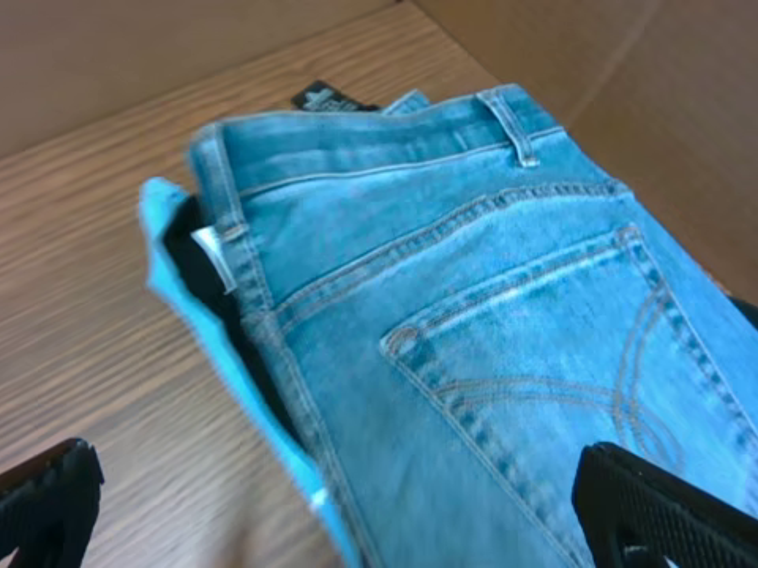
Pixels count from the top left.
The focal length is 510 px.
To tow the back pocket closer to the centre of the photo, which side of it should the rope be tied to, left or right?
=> left
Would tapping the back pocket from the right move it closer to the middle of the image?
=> yes
